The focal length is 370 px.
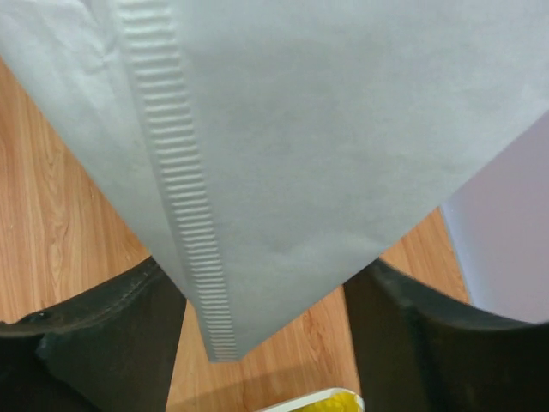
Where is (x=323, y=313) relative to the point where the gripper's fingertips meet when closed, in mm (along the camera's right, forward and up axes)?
(78, 368, -133)

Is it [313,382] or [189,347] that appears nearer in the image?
[189,347]

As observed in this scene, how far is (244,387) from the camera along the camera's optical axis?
17.16 inches

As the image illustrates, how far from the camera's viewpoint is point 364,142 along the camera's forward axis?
0.220 feet

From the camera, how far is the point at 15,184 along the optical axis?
0.38m

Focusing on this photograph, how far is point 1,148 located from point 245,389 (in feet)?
1.26

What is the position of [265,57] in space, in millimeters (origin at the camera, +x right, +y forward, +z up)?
(-1, 57, 23)

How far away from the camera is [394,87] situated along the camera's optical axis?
6.2 centimetres

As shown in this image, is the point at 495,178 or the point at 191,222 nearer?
the point at 191,222

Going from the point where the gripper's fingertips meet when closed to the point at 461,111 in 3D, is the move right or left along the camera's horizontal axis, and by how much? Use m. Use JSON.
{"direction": "right", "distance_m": 0.042}

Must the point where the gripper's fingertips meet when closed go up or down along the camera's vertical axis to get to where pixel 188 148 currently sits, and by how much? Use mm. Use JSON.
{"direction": "up", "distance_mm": 27}

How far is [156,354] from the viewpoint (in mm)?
105

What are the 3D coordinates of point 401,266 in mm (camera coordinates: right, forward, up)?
(210, 613, -100)

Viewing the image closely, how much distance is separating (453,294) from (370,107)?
0.68 m

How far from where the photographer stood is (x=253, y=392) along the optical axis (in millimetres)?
439

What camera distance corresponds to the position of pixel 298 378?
18.60 inches

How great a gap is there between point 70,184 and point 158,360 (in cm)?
36.5

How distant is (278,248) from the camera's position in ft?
0.26

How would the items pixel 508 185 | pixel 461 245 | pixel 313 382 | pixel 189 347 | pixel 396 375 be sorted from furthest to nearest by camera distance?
pixel 461 245 > pixel 508 185 > pixel 313 382 > pixel 189 347 > pixel 396 375

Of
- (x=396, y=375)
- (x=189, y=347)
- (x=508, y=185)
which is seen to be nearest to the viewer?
(x=396, y=375)

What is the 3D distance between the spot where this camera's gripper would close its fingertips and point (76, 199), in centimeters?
33.4

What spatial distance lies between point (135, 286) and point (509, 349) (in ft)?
0.26

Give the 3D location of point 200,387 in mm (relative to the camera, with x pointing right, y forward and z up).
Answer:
(-84, 413, -205)

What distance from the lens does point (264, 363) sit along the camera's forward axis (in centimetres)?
45.7

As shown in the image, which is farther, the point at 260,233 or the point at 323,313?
the point at 323,313

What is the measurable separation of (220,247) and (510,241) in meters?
0.68
